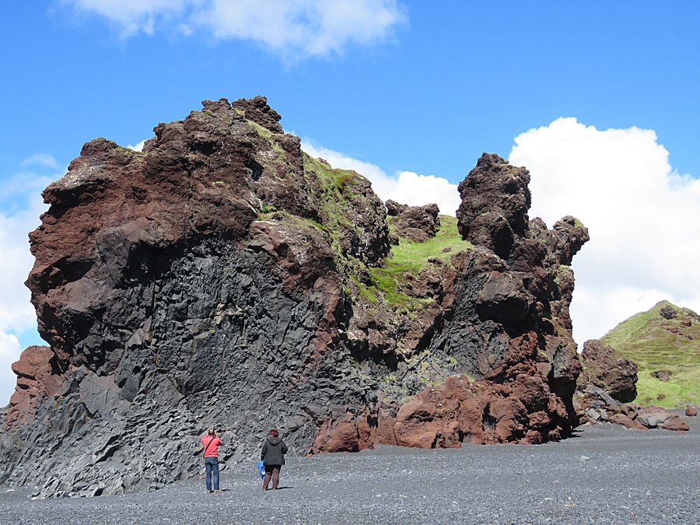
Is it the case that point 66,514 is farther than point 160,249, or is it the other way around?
point 160,249

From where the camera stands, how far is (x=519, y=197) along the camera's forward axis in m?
50.8

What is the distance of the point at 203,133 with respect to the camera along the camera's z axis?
3697 centimetres

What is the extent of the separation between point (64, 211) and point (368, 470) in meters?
23.1

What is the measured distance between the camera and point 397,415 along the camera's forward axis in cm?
3272

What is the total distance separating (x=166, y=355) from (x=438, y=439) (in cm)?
1515

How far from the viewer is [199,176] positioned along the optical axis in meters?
35.7

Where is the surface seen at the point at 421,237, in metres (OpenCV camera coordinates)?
(6.40, -2.24, 53.62)

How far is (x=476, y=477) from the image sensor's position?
69.5 ft

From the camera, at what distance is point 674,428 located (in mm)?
48844

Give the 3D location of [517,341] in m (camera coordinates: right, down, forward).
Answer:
(10.91, 5.11, 38.84)

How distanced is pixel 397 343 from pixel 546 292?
19620 mm

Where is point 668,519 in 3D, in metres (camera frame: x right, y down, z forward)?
(7.14, 5.77, 13.38)

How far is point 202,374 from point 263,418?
3.99 metres

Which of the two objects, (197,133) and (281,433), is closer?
(281,433)

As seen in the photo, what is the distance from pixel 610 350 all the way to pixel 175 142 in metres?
55.1

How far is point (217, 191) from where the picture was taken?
35.0m

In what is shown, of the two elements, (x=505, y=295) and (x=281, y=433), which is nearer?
(x=281, y=433)

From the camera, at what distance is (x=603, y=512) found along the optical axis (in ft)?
47.1

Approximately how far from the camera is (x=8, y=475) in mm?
31234

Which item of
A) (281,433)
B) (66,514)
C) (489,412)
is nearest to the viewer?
(66,514)

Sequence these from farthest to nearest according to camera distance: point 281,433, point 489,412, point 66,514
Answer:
1. point 489,412
2. point 281,433
3. point 66,514

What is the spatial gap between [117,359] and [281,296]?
30.7 ft
